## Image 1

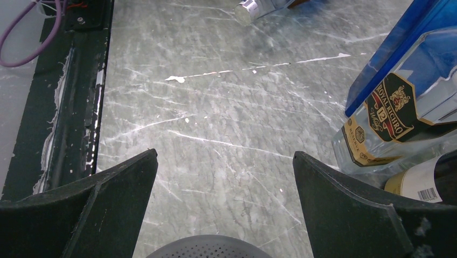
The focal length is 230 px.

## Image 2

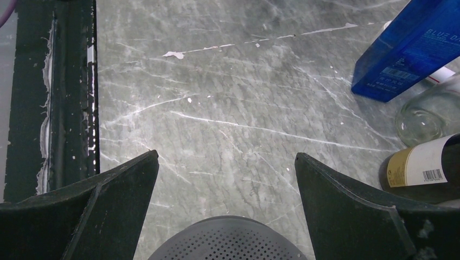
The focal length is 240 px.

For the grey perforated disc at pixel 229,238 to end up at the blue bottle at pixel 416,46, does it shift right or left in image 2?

right

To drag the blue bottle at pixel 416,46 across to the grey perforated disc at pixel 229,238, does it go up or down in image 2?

down

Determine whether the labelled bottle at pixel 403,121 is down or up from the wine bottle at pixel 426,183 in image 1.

up

